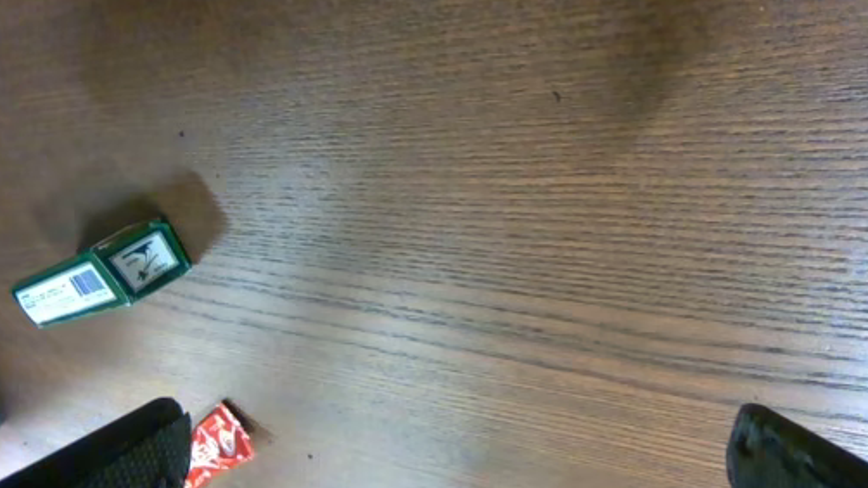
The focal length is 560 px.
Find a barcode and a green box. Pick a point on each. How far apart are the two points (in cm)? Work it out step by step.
Barcode: at (87, 281), depth ≈ 22.5 cm
Green box: at (137, 260), depth ≈ 22.6 cm
Gap in the image plane ≈ 2.2 cm
Depth gap = 22.6 - 22.5 = 0.1 cm
Total distance = √(gap in the image plane² + depth gap²) = √(2.2² + 0.1²) = 2.2 cm
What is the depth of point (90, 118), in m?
0.22
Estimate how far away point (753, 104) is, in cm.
11.7
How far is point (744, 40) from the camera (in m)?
0.11
